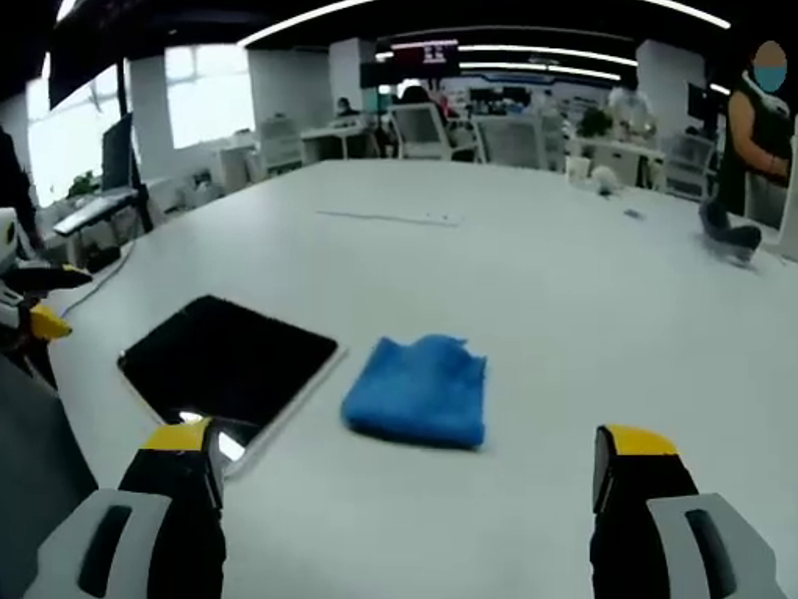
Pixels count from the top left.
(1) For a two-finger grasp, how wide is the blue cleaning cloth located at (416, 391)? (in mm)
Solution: 93
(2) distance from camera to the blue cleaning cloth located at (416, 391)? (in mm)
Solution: 218
